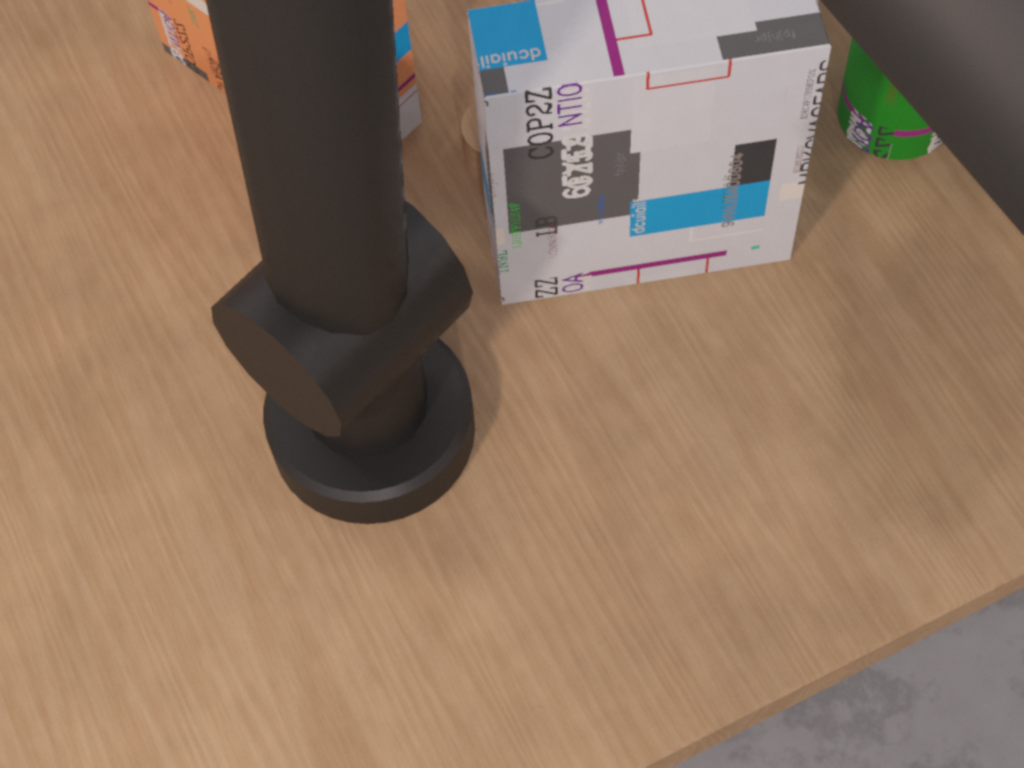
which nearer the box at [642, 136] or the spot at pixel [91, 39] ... The box at [642, 136].
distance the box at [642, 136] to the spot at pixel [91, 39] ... 396 millimeters.
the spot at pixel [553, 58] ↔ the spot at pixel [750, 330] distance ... 214 millimeters.
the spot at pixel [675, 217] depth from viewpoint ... 886 millimeters.
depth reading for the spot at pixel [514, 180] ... 834 millimeters.
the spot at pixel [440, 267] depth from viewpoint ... 766 millimeters.
